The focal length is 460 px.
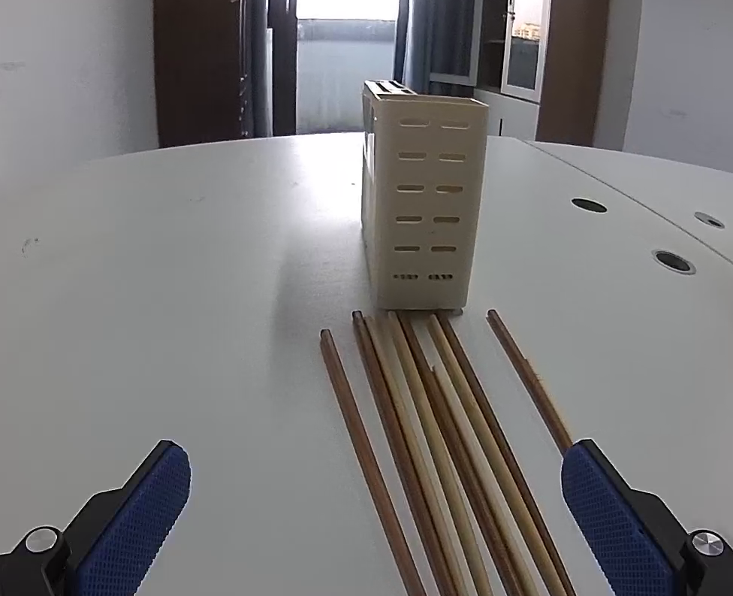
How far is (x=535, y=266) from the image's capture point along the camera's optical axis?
0.462 metres

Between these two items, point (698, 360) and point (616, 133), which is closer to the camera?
point (698, 360)

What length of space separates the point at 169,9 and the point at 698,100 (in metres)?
2.850

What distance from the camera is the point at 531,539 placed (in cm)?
19.6

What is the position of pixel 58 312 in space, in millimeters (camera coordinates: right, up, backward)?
(-285, -10, -359)

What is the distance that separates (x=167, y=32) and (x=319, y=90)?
1.464m

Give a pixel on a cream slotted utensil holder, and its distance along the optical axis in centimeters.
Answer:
[424,199], 33.0 centimeters

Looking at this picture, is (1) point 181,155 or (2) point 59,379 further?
(1) point 181,155

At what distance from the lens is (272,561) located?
0.187 m

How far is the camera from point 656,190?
0.790m

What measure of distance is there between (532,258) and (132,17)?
6.014 ft

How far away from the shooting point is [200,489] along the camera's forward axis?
21.9 cm

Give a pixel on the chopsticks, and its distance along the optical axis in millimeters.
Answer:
(443, 470), 238 millimeters

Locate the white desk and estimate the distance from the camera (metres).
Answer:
(143, 304), 0.376 metres

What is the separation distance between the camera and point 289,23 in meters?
2.756

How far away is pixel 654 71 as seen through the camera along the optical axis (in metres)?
1.875

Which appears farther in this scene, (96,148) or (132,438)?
(96,148)

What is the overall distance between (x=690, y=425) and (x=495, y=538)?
0.184m

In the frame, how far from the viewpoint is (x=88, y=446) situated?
9.24 inches

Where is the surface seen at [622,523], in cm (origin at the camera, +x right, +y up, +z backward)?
(5.2, -4.5, -7.4)
